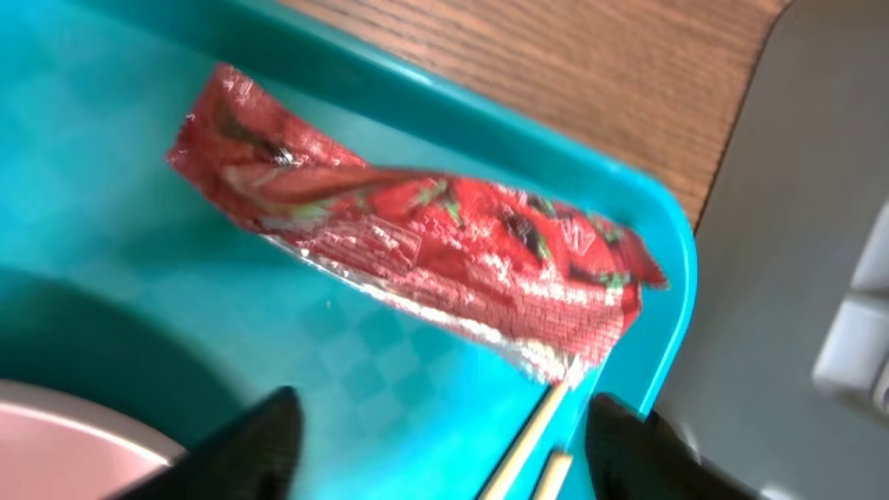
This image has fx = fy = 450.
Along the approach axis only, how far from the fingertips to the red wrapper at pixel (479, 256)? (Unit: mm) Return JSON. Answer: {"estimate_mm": 28}
